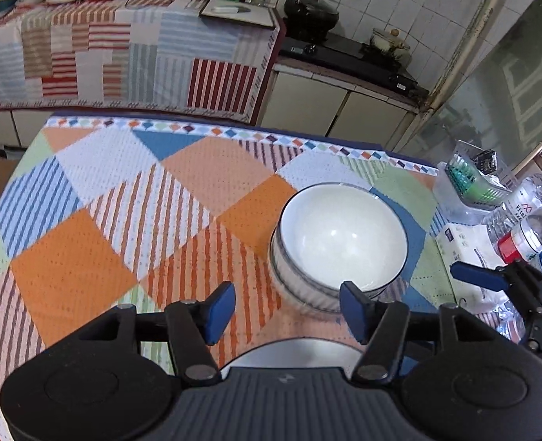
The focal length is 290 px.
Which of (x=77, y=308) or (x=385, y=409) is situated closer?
(x=385, y=409)

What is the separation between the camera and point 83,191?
1.033 feet

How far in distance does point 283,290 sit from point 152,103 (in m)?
1.127

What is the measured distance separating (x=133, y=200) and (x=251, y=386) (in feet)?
1.057

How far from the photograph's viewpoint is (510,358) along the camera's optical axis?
4.9 cm

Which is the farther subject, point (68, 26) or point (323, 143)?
point (68, 26)

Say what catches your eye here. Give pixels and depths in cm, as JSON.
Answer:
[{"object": "tablecloth", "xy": [85, 259], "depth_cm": 26.7}]

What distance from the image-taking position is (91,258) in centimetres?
27.1

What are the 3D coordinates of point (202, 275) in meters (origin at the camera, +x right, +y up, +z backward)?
(-0.072, -0.057, -0.298)

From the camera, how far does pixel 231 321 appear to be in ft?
0.905

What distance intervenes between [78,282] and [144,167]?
179mm

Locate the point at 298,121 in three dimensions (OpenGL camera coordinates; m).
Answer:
(0.119, 0.444, -1.258)

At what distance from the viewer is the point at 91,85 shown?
962mm

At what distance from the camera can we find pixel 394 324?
81mm

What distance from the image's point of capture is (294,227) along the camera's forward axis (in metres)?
0.263

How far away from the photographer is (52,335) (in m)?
0.209

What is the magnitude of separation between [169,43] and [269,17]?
0.403 m

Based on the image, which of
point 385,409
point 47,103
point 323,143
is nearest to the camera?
point 385,409
